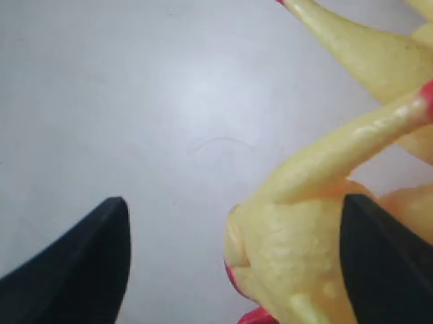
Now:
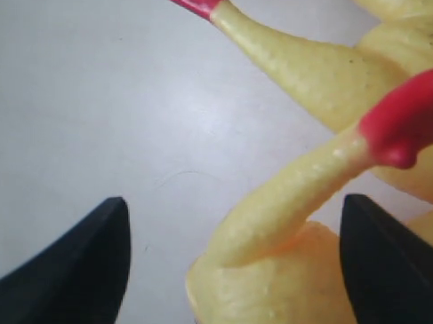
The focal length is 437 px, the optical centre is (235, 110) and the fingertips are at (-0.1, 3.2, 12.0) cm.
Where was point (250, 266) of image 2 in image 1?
[300, 204]
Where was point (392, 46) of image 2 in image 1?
out of view
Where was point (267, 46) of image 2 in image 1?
[334, 29]
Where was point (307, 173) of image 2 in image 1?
[367, 128]
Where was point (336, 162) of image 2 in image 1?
[396, 119]
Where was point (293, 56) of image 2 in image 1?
[357, 39]
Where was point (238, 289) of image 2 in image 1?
[288, 221]
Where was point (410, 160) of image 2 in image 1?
out of view
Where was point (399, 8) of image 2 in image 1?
out of view
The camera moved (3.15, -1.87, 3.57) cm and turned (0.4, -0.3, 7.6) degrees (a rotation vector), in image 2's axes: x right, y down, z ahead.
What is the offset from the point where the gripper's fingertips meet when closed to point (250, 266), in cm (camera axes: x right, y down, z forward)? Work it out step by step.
In image 1: (300, 204)
Lens distortion: small
Without the rotation = (300, 204) rotated by (-0.4, 0.3, -7.6) degrees = (315, 198)
Disparity in y = 198 - 266 = -68 px
Pixels from centre = 198 - 110 = 88 px
Depth = (focal length * move down - pixels from centre * move ahead) / disparity = (437 * (-1.87) - 88 * 3.57) / (-68) = (-817.19 - 314.16) / (-68) = -1131.35 / (-68) = 16.6 cm
Right of the camera = (x - centre x) * depth / focal length = (250 - 235) * 16.6 / 437 = 0.6 cm
Down from the camera = (y - centre y) * depth / focal length = (266 - 110) * 16.6 / 437 = 5.9 cm
Offset = (right, down, depth) - fingertips = (0.6, 5.9, 16.6) - (-0.1, 3.2, 12.0) = (0.7, 2.7, 4.6) cm
Between the fingers? no
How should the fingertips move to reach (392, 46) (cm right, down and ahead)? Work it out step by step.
In image 1: out of view, so can't triangulate
Estimated depth ≈ 17.3 cm
Right of the camera = (x - centre x) * depth / focal length = (392 - 235) * 17.3 / 437 = 6.2 cm
Down from the camera = (y - centre y) * depth / focal length = (46 - 110) * 17.3 / 437 = -2.5 cm
Offset = (right, down, depth) - fingertips = (6.2, -2.5, 17.3) - (-0.1, 3.2, 12.0) = (6.3, -5.7, 5.3) cm
Between the fingers? no
